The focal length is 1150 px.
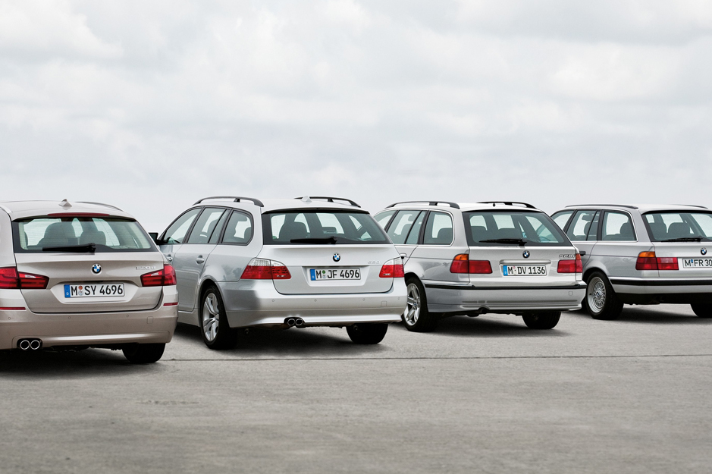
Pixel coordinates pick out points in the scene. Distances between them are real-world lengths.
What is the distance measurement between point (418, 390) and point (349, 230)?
336 cm

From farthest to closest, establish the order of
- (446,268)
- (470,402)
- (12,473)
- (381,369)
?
1. (446,268)
2. (381,369)
3. (470,402)
4. (12,473)

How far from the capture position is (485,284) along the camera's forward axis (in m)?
14.3

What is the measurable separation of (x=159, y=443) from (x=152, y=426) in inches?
24.4

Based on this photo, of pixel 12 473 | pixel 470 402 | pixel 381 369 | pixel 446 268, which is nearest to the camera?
pixel 12 473

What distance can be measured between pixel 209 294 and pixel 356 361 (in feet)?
6.56

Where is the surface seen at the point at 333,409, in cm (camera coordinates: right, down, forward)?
(-17, 130, 874)

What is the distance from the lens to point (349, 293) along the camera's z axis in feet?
40.6

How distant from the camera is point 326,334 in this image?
1456 centimetres

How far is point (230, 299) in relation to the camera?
483 inches

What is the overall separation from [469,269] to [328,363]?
3.25 metres

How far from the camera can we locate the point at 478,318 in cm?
1739

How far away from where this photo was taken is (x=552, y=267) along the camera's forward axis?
48.0ft

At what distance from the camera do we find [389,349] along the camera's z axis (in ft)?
42.4

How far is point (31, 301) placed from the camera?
1008cm

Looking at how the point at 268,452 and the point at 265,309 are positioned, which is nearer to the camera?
the point at 268,452

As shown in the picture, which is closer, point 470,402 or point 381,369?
point 470,402

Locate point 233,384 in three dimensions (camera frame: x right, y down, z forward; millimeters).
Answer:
(-1063, 1279, 9998)

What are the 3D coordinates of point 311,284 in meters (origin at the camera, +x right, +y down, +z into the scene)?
(-0.47, 0.50, 12.18)

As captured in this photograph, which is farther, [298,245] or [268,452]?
[298,245]

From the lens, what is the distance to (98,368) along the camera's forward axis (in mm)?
10981

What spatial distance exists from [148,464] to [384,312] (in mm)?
6043

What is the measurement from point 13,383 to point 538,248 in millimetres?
7157
